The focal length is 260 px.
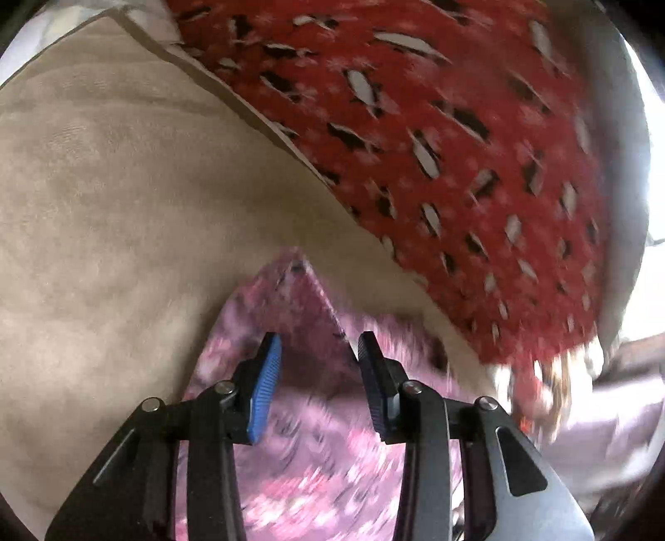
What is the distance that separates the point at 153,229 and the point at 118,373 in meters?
0.096

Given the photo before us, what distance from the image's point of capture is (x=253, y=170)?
7.31 inches

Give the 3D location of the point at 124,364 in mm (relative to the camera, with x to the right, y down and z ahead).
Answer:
(-128, 58, 112)

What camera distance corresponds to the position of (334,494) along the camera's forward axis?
4.90 inches

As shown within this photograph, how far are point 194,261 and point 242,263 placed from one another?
0.035 meters

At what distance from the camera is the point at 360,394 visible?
0.484ft

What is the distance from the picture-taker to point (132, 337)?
0.119 metres

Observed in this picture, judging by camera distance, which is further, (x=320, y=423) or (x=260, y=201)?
(x=260, y=201)

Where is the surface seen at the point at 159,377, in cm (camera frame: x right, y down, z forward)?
(-10.7, 6.7, 12.3)

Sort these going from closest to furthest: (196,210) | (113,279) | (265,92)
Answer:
1. (113,279)
2. (196,210)
3. (265,92)

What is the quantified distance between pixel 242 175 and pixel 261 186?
1.8 cm

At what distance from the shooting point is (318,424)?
0.134m

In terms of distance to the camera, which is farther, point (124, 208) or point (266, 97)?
point (266, 97)

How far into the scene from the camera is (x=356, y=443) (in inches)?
5.80

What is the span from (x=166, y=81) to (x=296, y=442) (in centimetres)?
28.5

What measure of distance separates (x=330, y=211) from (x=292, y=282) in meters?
0.123

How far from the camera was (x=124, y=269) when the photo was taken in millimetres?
121

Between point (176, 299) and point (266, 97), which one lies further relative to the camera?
point (266, 97)

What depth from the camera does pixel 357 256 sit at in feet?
0.796

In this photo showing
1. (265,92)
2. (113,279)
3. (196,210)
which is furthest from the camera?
(265,92)

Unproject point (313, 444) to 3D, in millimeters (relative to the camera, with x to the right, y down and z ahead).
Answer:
(-10, 104, 128)

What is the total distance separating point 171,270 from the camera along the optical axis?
141 millimetres

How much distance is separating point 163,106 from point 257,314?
17.8 centimetres
